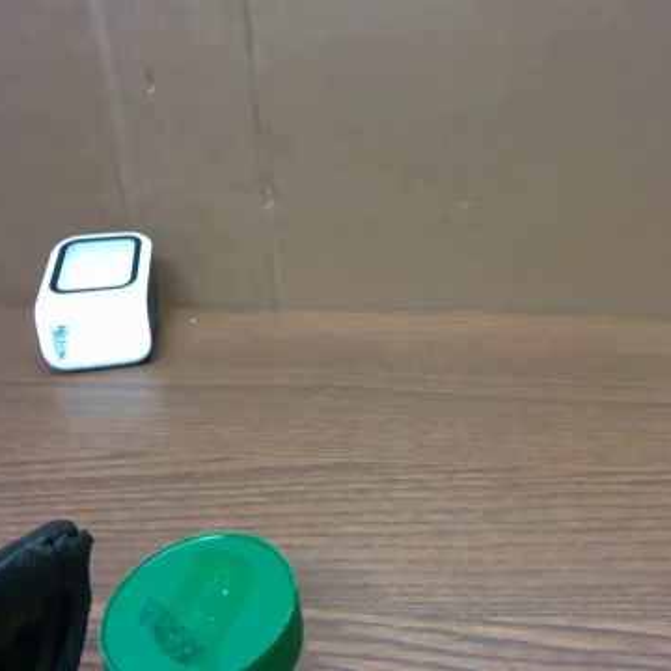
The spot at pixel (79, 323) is 4.6 centimeters above the table.
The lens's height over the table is 25.8 centimeters.
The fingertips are 18.5 centimeters off the table.
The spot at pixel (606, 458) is 0.0 centimeters above the table.
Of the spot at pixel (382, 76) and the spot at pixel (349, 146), the spot at pixel (349, 146) is lower.
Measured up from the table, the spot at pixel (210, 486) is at 0.0 centimeters.
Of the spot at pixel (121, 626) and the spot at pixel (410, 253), the spot at pixel (410, 253) is lower.
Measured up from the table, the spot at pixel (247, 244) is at 6.8 centimeters.
